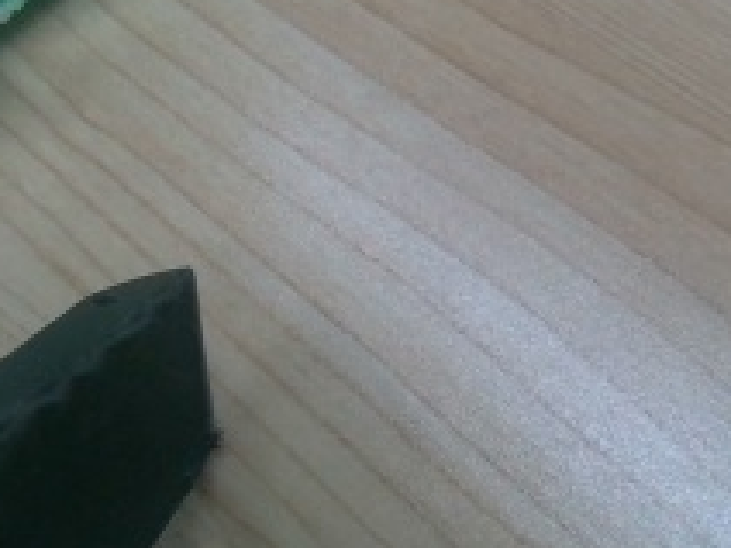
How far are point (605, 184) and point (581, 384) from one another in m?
0.03

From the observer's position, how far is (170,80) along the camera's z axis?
131mm

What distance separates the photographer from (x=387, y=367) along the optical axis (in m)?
0.10

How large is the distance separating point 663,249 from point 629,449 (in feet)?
0.10

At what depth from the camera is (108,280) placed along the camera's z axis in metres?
0.12

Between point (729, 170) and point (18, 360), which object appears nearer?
point (18, 360)

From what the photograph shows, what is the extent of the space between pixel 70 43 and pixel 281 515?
0.09 meters

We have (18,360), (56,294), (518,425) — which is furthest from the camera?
(56,294)

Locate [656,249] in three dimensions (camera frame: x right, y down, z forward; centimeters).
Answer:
(4.2, -0.3, 10.3)

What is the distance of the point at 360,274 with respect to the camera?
11.0 cm

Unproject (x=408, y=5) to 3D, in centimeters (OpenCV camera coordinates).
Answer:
(0.8, -4.7, 13.0)

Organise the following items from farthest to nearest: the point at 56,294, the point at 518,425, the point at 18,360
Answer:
the point at 56,294, the point at 518,425, the point at 18,360

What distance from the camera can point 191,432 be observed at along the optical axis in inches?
3.35

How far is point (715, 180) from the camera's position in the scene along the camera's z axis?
0.11 m

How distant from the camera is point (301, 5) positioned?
13.4 centimetres

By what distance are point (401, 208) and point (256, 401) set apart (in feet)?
0.11

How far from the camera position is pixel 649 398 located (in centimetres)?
9.5

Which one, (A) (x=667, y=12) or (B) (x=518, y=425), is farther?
(A) (x=667, y=12)

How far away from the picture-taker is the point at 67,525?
0.07m

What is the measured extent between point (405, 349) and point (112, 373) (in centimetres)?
4.2

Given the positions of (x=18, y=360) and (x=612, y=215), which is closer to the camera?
(x=18, y=360)

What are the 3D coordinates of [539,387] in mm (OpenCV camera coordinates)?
(23, 15, 98)

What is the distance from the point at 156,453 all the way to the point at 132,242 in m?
0.05
